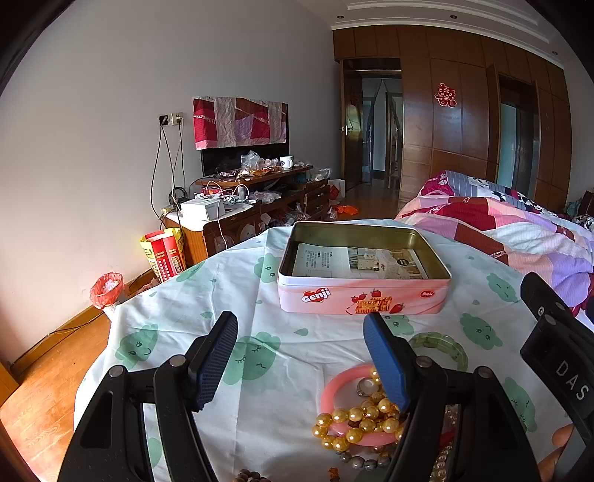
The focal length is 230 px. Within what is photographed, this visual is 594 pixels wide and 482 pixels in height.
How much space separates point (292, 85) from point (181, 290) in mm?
2470

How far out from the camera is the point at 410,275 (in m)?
0.30

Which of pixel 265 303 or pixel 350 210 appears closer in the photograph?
pixel 265 303

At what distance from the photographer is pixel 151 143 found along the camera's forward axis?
1.07m

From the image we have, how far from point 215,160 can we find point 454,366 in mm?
1625

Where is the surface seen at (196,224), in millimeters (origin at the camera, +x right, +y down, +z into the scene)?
(-541, -165, 1114)

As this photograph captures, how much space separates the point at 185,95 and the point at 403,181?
2.85 m

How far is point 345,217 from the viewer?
7.610 ft

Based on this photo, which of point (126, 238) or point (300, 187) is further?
point (300, 187)

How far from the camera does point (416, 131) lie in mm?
2423

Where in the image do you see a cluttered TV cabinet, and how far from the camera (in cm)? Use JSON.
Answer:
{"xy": [255, 210], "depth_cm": 138.9}

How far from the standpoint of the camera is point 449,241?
1.253 feet

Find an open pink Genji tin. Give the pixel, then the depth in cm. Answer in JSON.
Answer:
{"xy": [364, 292], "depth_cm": 23.1}

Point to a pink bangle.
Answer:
(332, 390)

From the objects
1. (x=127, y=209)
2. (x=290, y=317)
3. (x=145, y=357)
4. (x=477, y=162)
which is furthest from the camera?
(x=477, y=162)

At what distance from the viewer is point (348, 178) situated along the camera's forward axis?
332.1 cm

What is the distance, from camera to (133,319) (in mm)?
215

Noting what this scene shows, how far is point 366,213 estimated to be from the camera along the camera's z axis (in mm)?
2492

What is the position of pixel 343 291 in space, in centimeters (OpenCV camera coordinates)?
(4.6, 3.6, 23.2)

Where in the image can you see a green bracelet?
[441,349]

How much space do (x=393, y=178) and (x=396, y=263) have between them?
12.894ft
